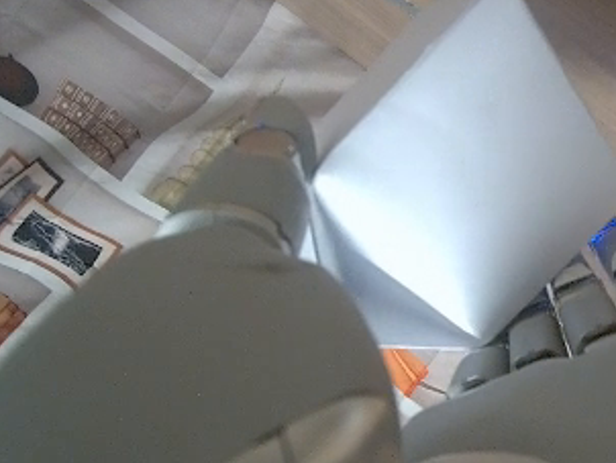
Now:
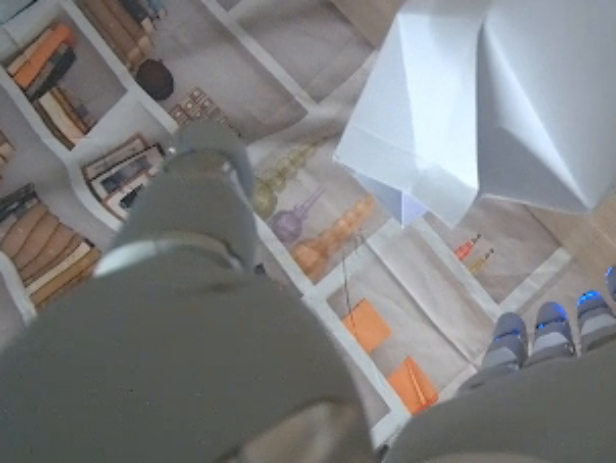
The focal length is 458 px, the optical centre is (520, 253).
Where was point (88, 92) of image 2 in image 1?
out of view
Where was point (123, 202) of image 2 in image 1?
[17, 236]
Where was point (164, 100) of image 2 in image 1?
[30, 105]
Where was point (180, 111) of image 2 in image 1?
[55, 114]
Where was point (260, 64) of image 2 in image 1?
[138, 40]
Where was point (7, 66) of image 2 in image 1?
out of view
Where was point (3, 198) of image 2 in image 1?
out of view
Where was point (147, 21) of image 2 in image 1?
out of view
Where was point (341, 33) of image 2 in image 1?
out of view
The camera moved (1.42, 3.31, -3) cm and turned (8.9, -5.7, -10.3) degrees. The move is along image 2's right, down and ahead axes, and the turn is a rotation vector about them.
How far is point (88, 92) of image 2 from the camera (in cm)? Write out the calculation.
In image 1: out of view, so can't triangulate
Depth ~ 68.5 cm
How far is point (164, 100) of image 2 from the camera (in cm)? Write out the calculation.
In image 1: (30, 105)
Lens distortion: small, but non-square pixels can throw off triangulation
Depth ~ 67.8 cm
